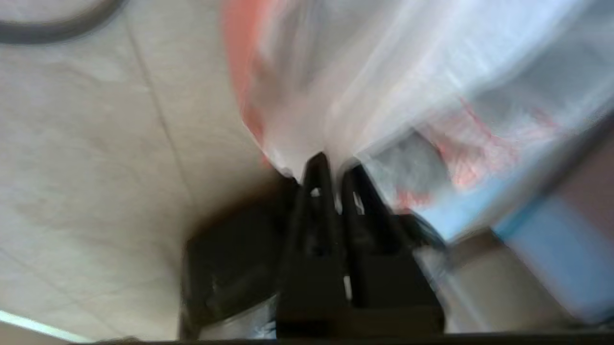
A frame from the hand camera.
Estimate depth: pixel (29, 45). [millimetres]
Approx. 320 mm

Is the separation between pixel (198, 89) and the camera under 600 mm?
Yes

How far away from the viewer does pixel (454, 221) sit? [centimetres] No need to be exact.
Approx. 104 cm

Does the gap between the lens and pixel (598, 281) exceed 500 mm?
Yes

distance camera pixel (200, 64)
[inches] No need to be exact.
Approx. 16 in

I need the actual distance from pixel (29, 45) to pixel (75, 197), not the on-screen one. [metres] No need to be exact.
Approx. 0.24 m

